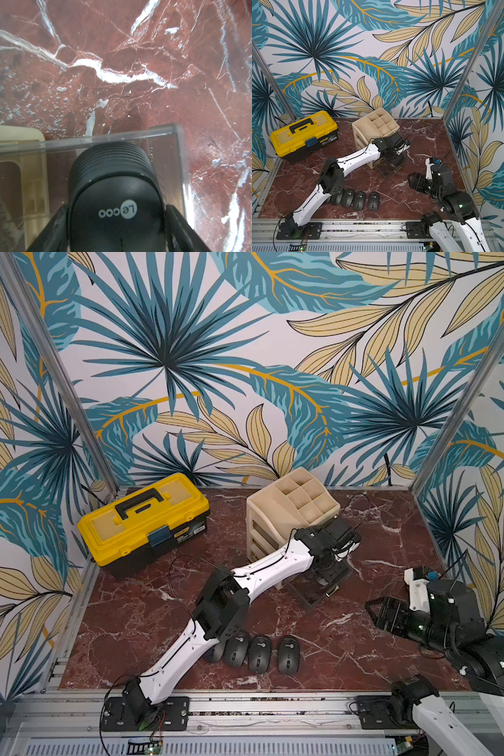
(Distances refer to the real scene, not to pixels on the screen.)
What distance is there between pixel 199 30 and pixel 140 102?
0.325 feet

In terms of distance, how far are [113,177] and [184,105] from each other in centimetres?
12.1

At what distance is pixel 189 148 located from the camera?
0.169 m

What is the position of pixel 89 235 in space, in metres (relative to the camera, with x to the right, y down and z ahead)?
(-0.019, 0.053, 0.081)

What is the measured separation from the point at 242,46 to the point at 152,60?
0.331ft

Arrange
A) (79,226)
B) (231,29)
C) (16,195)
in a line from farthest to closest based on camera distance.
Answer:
1. (231,29)
2. (16,195)
3. (79,226)

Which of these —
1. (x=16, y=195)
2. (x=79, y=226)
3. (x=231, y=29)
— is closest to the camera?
(x=79, y=226)

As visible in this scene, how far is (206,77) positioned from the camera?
0.569 feet

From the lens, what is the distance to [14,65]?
0.160m

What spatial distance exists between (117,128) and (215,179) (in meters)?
0.113

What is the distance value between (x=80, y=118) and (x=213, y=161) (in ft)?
0.480

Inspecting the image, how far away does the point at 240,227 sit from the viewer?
16.9 cm

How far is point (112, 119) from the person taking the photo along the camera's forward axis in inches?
6.49

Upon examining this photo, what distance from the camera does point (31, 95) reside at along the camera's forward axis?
0.160 metres

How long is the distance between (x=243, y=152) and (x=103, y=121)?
0.151m

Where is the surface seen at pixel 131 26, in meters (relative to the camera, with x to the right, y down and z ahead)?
(0.006, -0.103, 0.170)

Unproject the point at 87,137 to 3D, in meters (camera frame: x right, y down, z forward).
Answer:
(-0.037, 0.010, 0.147)

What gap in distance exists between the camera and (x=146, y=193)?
0.086 m

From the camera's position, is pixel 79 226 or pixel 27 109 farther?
pixel 27 109

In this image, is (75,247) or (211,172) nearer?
(75,247)

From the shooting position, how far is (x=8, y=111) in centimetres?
15.8

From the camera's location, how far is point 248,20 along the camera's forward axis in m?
0.179

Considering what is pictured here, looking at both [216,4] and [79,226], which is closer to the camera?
[79,226]
